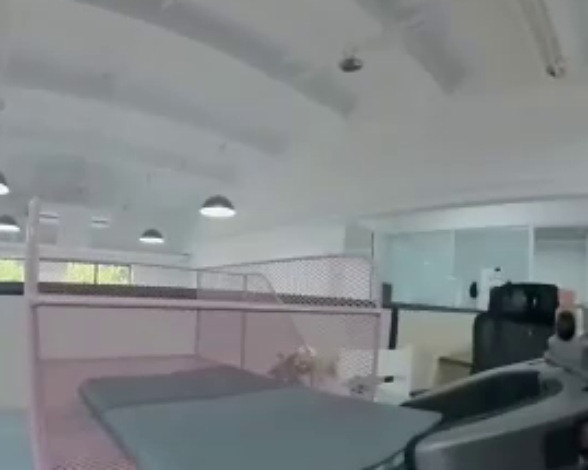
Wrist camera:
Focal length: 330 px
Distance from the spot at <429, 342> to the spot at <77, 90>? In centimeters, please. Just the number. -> 442.1
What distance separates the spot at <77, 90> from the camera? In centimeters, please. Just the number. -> 350.4
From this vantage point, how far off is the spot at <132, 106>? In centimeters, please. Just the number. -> 391.8
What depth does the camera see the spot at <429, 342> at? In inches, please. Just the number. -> 60.0
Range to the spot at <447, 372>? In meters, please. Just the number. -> 1.526
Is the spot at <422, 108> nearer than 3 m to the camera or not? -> No.
